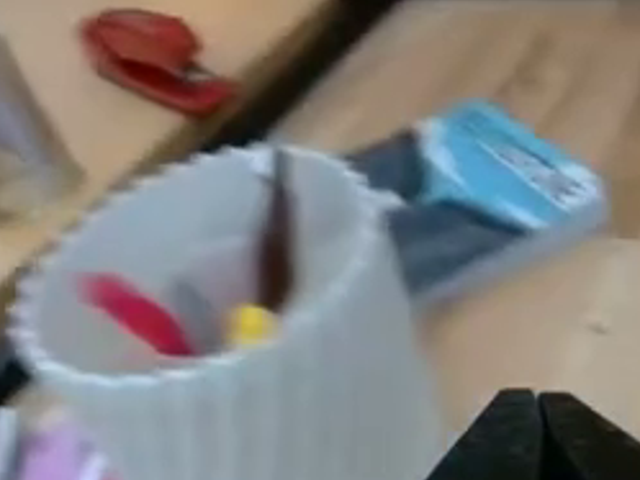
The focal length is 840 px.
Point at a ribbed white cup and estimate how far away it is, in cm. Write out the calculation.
Position in the image: (268, 442)
Edges: (113, 468), (392, 250)
Size in pixels = √((392 - 113)² + (468 - 250)²) = 354 px
True size ≈ 10.6 cm
Distance from the camera = focal length · true size / size in pixels = 840 · 10.6 / 354 = 25.2 cm
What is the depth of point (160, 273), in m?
0.298
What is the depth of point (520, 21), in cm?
61.6
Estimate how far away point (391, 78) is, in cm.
59.2
